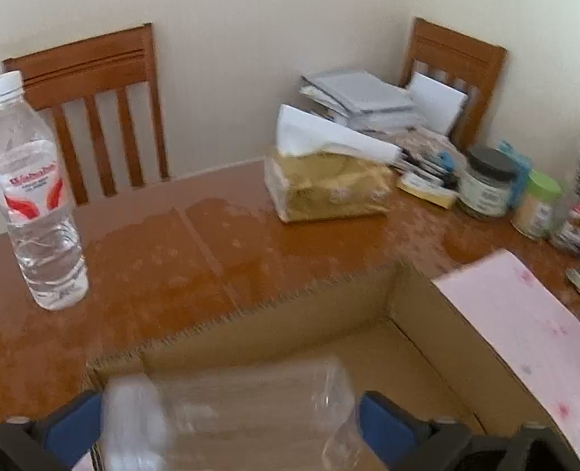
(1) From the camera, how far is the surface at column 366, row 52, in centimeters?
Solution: 137.3 cm.
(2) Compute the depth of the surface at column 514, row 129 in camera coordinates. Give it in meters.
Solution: Roughly 1.129 m from the viewpoint.
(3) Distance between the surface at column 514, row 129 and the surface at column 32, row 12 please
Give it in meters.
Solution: Straight line: 1.347 m.
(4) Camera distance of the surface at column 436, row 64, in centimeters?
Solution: About 128.0 cm from the camera.
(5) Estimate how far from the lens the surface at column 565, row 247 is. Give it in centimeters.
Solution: Somewhere near 47.4 cm.
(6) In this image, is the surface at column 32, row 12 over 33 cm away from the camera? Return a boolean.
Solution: true
